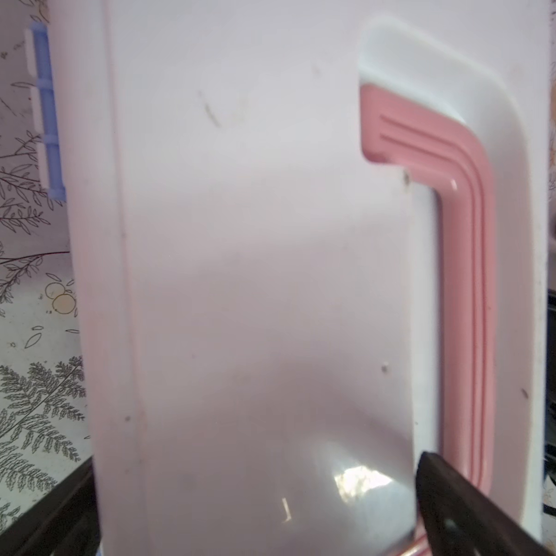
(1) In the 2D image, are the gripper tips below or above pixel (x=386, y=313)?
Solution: below
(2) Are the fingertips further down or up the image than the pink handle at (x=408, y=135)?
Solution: down
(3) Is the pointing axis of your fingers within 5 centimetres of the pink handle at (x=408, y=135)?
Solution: nope
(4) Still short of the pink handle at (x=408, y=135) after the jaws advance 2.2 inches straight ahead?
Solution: nope
